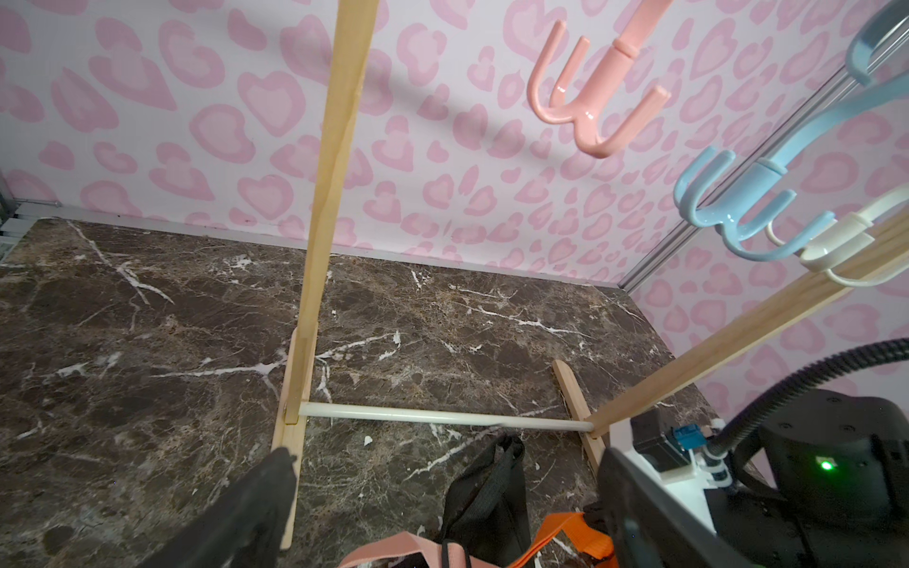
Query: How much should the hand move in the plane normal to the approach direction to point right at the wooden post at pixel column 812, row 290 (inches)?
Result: Right: 13.4in; down: 2.0in.
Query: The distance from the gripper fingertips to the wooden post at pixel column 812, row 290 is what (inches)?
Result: 15.6in.
